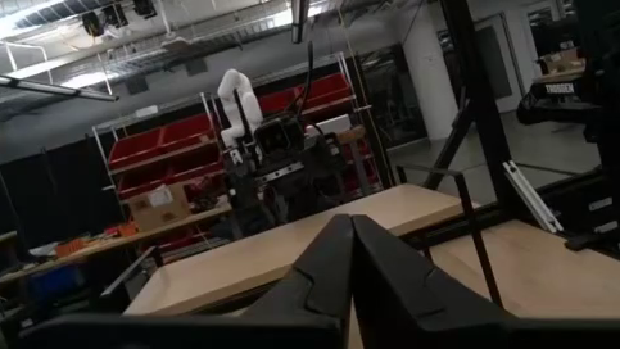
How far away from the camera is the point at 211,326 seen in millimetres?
36

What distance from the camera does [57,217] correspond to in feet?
14.00

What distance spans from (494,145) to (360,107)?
315.1 centimetres

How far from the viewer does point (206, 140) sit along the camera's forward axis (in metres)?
3.58

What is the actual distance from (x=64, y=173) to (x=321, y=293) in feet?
16.35

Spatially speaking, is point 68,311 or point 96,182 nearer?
point 68,311

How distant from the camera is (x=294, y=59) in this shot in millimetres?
4873

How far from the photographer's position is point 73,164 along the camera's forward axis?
4.37m

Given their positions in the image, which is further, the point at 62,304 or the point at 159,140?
the point at 159,140

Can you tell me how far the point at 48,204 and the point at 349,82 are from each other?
329.3 centimetres

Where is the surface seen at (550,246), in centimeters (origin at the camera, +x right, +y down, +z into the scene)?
(36.1, 10.9, 61.9)

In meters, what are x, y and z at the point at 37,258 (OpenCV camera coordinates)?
(-1.927, 0.595, 2.972)

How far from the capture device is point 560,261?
1.853 ft

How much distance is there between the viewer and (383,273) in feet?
0.25

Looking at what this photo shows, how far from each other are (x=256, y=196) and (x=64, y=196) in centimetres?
446.2

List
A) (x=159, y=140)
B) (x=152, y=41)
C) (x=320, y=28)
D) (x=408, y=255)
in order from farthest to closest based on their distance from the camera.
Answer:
(x=320, y=28)
(x=152, y=41)
(x=159, y=140)
(x=408, y=255)

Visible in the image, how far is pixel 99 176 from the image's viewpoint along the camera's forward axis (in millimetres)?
4370

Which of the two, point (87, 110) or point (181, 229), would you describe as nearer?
point (181, 229)

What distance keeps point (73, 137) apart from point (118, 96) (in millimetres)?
661

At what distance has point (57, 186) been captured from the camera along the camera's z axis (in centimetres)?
430.8

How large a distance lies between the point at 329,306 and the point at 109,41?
4.72 metres

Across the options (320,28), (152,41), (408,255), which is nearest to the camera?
(408,255)

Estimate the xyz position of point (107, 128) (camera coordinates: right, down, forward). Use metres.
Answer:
(-2.211, -0.498, 4.545)
